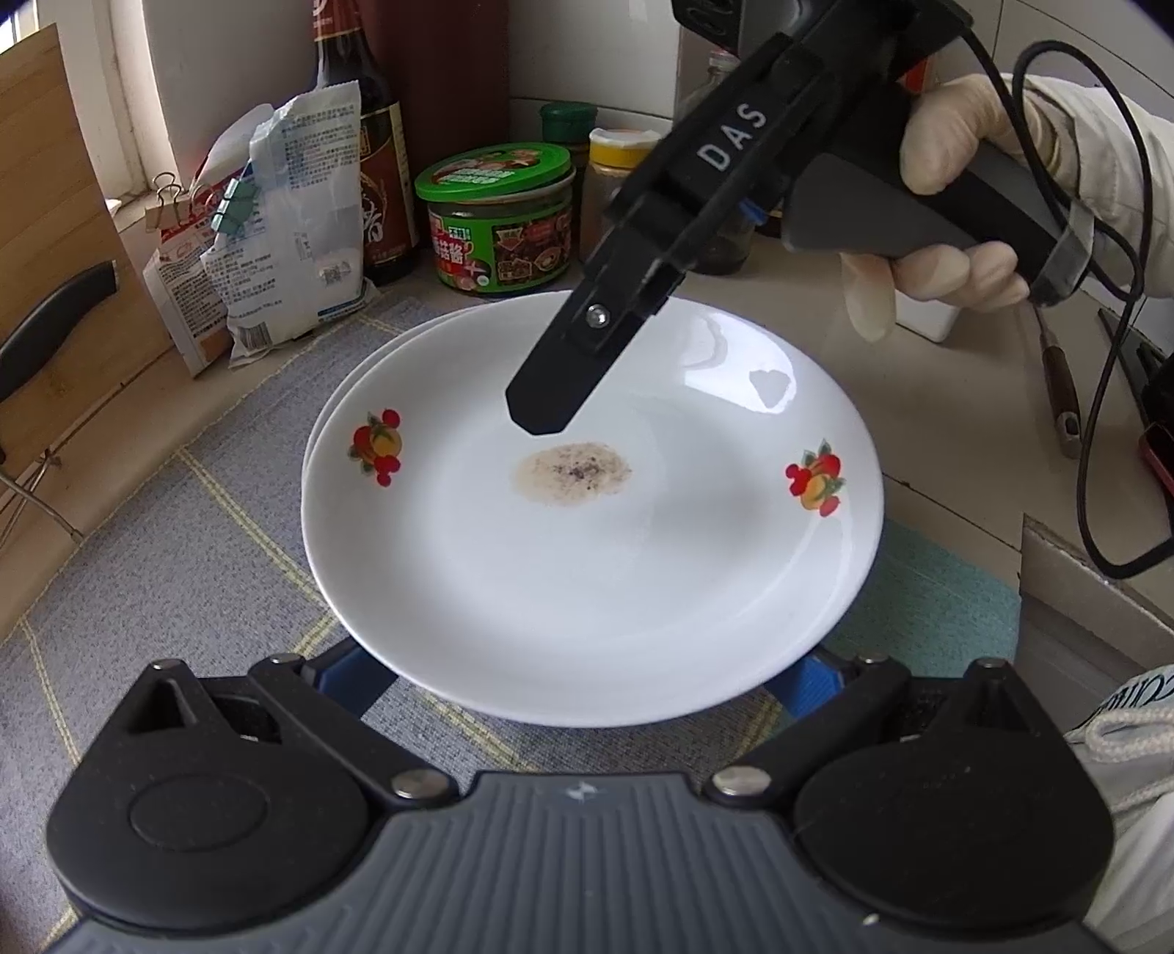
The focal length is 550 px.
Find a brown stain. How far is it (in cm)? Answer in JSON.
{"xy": [569, 475], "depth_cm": 18.4}
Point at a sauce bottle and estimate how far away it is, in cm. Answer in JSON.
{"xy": [344, 54], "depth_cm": 23.1}
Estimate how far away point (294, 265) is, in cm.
27.7
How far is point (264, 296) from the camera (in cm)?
27.7
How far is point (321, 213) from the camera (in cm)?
27.2
